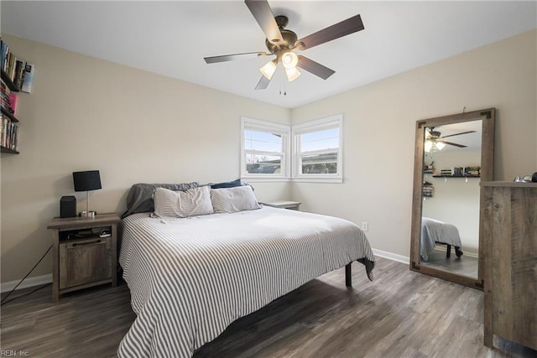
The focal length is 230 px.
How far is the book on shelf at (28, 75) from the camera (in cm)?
228.9
